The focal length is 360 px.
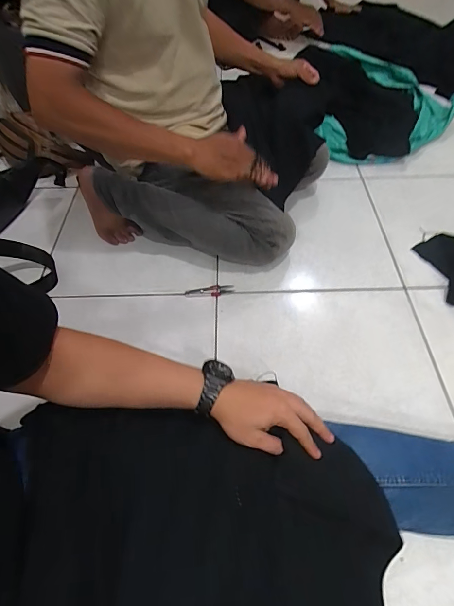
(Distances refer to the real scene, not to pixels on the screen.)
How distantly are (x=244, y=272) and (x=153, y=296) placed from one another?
0.202 metres

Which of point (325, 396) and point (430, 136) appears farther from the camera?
point (430, 136)

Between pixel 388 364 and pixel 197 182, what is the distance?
0.507 m

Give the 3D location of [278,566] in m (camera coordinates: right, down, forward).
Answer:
(0.053, 0.269, 0.370)

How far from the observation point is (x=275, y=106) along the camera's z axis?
37.38 inches

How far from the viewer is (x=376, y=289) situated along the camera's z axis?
75.3cm

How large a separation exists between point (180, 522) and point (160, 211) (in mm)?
561

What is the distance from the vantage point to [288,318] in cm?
72.2

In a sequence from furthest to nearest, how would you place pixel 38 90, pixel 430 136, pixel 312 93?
pixel 430 136 > pixel 312 93 > pixel 38 90

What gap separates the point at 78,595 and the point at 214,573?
0.132 metres

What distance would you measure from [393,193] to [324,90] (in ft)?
1.031

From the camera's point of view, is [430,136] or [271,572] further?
[430,136]

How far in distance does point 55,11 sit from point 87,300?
0.488 m

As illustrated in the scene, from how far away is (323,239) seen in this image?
2.760 feet

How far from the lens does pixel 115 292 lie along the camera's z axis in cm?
77.5

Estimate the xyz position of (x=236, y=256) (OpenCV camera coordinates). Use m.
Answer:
(0.021, -0.100, 0.772)

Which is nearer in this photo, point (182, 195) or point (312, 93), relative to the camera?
point (182, 195)

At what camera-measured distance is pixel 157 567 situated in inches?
14.45

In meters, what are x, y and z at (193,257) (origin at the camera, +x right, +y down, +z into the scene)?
(-0.077, -0.106, 0.832)

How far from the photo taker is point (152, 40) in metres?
0.657

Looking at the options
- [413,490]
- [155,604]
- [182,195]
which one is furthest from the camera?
[182,195]

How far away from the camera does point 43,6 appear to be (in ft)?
1.776

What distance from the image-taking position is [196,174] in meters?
0.714
